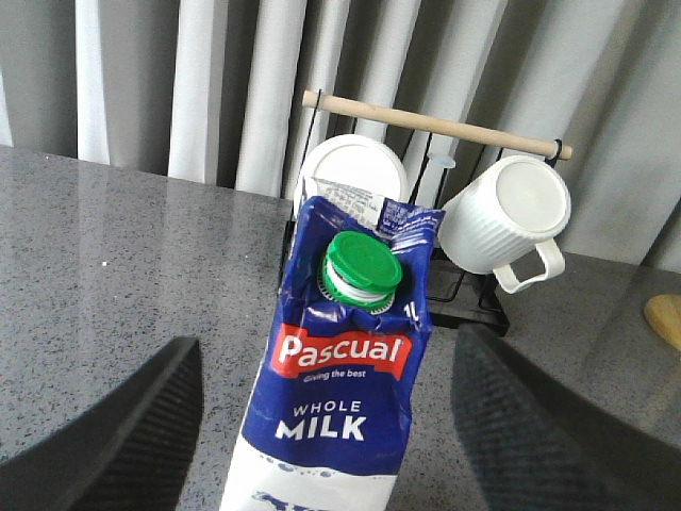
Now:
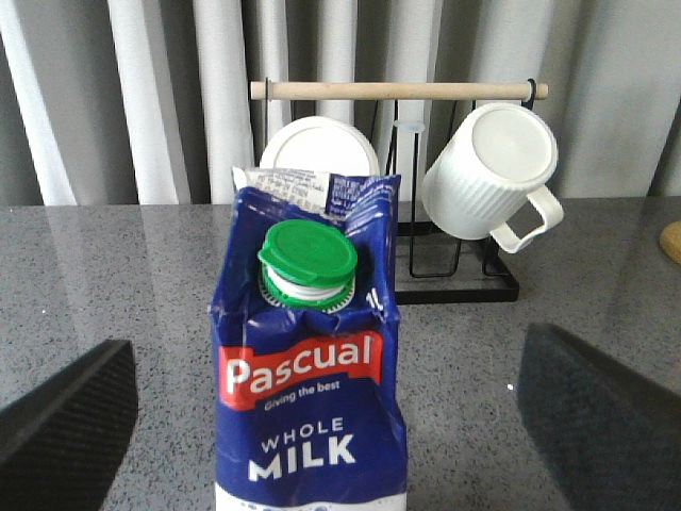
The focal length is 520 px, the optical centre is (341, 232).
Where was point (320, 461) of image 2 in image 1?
[335, 433]
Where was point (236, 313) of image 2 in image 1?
[300, 299]
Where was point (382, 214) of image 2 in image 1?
[426, 242]
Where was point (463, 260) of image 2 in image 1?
[461, 290]
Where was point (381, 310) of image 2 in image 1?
[417, 320]
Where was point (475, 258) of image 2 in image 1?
[472, 290]
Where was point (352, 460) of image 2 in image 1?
[361, 438]
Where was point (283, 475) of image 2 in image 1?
[303, 438]
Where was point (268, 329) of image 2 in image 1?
[322, 317]
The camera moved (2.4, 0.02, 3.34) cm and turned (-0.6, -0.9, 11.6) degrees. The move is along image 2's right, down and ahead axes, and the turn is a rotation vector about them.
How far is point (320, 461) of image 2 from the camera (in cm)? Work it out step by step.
In image 1: (335, 433)
Lens distortion: small
Without the rotation = (335, 433) rotated by (0.6, 0.9, -11.6) degrees = (383, 423)
Parallax in x = 383 − 320 = 63 px
Pixels from centre = 383 − 341 = 42 px
Depth = (focal length × move right − pixels from centre × move ahead) ÷ parallax = (520 × 2.4 − 42 × 3.34) ÷ 63 = (1248 − 140.28) ÷ 63 = 1107.72 ÷ 63 = 17.6 cm
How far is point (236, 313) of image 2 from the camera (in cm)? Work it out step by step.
In image 1: (300, 299)
Lens distortion: small
Without the rotation = (300, 299) rotated by (0.6, 0.9, -11.6) degrees = (322, 299)
Parallax in x = 322 − 236 = 86 px
Pixels from centre = 322 − 341 = -19 px
Depth = (focal length × move right − pixels from centre × move ahead) ÷ parallax = (520 × 2.4 − (-19) × 3.34) ÷ 86 = (1248 − (-63.46)) ÷ 86 = 1311.46 ÷ 86 = 15.2 cm
